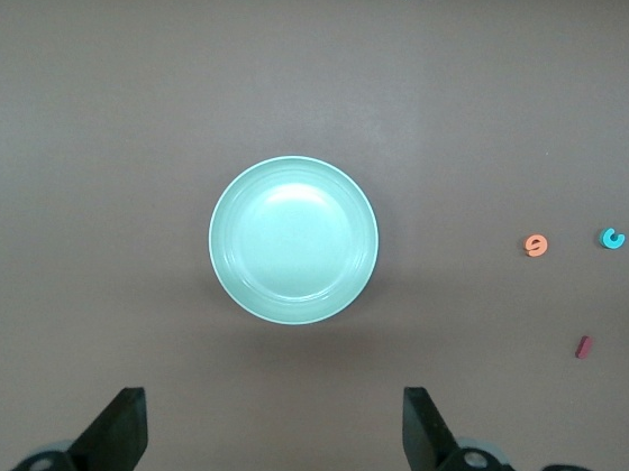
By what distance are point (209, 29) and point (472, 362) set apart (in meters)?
0.516

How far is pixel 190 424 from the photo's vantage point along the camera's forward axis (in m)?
0.557

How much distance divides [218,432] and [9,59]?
0.532 m

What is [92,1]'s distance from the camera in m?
0.508

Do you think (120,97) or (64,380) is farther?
(64,380)

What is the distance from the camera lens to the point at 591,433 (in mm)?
551

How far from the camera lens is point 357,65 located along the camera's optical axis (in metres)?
0.512

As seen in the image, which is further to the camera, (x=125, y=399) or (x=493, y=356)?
(x=493, y=356)

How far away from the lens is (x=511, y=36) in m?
0.506

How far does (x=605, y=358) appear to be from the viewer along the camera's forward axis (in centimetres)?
54.1

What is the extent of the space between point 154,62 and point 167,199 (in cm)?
16.5

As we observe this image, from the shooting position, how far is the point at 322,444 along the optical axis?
21.93 inches

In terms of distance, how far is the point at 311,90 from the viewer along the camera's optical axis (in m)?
0.515

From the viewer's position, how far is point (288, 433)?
0.556m

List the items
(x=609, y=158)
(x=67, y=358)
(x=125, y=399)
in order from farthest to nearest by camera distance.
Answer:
(x=67, y=358), (x=609, y=158), (x=125, y=399)

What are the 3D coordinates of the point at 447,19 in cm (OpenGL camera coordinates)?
(15.5, 25.2, -50.5)

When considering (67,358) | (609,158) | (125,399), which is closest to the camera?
(125,399)

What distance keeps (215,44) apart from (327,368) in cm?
41.9

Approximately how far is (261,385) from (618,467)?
46.0 cm

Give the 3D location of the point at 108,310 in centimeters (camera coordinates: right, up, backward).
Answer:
(-26.2, -9.5, -54.4)

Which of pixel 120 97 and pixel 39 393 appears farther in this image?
pixel 39 393

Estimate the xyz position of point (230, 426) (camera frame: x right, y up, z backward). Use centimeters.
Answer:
(-10.8, -24.6, -55.6)

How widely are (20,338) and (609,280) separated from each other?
741 millimetres
